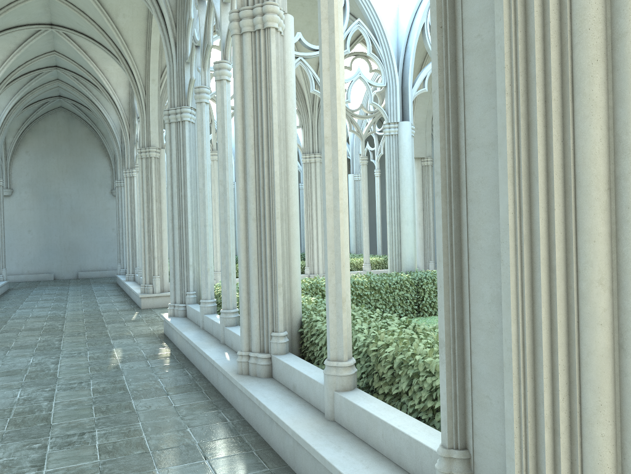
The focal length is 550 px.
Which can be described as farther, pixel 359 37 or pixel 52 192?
pixel 52 192

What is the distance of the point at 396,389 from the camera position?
4.02m

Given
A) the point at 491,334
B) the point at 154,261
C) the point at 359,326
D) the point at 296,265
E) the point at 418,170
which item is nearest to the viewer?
the point at 491,334

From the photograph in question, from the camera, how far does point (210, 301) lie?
8.34 meters

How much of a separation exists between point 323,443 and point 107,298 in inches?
557

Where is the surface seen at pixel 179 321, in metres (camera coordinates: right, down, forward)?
(-2.29, 1.42, 9.16)

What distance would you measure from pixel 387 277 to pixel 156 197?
670 centimetres

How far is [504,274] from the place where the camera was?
208 centimetres

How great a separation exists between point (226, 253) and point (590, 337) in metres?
5.66

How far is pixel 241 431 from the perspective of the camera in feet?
16.3

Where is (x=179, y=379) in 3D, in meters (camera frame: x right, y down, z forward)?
(-1.70, 1.78, 6.81)

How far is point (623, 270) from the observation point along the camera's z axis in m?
1.94

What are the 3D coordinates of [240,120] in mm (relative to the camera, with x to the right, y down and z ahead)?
(-764, -1185, 5575)

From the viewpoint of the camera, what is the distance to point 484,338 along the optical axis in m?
2.32

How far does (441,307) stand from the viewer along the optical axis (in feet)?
8.03

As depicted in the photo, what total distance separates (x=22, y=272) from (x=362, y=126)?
635 inches

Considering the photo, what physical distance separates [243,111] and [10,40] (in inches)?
527

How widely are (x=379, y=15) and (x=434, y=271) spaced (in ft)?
17.9

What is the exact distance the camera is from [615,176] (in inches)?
77.3

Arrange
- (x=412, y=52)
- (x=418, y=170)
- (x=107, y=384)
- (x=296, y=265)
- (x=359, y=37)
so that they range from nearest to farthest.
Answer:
(x=296, y=265)
(x=107, y=384)
(x=412, y=52)
(x=359, y=37)
(x=418, y=170)

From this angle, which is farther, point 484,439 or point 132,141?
point 132,141

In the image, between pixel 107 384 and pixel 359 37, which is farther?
pixel 359 37

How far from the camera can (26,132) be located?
2418cm
